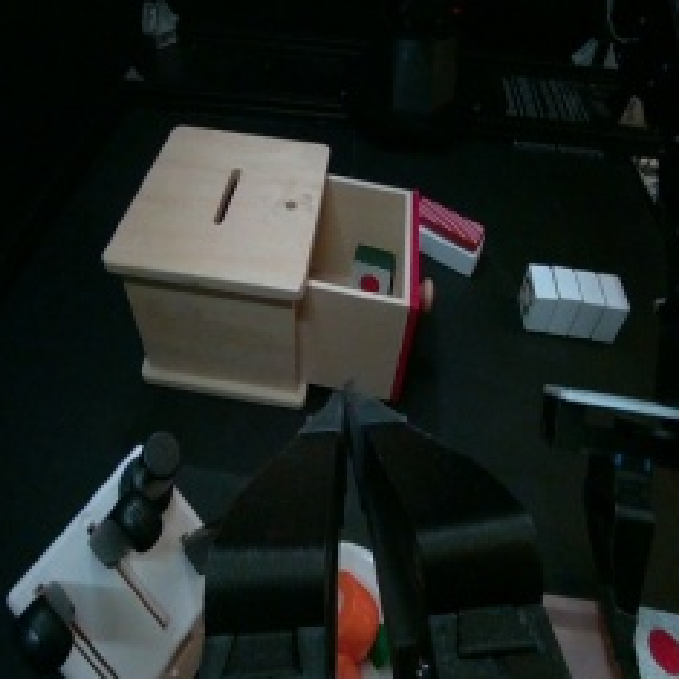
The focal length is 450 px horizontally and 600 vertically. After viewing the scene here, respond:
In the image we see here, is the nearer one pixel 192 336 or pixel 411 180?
pixel 192 336

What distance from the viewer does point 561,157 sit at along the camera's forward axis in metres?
0.711

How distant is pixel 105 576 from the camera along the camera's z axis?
0.862ft

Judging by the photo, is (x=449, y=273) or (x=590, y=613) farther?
(x=449, y=273)

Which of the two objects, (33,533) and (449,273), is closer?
(33,533)

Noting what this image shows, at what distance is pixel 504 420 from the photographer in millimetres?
447

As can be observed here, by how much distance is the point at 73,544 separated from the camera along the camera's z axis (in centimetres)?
26.6

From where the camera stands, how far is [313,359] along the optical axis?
16.57 inches

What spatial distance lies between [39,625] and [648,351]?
22.64 inches

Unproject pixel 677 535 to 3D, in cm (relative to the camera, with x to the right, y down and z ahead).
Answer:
(29.0, 12.7, 38.5)

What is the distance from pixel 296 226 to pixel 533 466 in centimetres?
27.3

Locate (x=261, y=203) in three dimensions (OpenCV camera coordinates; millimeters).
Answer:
(-70, -91, 407)

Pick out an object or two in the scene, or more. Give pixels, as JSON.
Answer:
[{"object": "drawer", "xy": [368, 284]}]

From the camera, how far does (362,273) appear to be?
0.485 meters

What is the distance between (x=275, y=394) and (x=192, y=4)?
0.710 meters

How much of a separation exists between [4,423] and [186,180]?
24.6 centimetres

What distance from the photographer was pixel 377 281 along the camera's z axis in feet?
1.573

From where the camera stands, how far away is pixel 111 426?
0.427 metres
